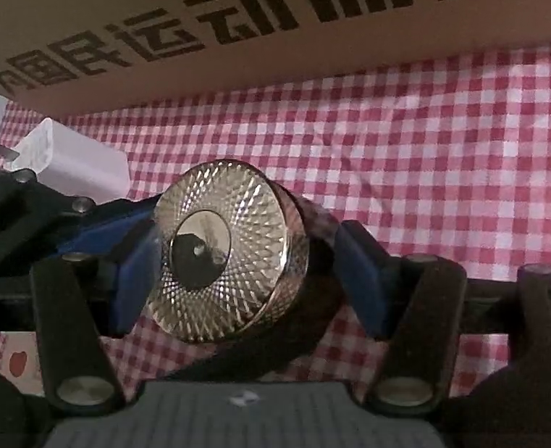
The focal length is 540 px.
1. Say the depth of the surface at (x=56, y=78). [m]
0.235 m.
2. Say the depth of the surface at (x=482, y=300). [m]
0.092 m.
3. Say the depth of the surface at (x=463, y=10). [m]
0.138 m.
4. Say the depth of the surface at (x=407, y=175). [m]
0.173 m.
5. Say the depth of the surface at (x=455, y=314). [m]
0.081 m.
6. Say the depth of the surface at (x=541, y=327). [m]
0.074 m.
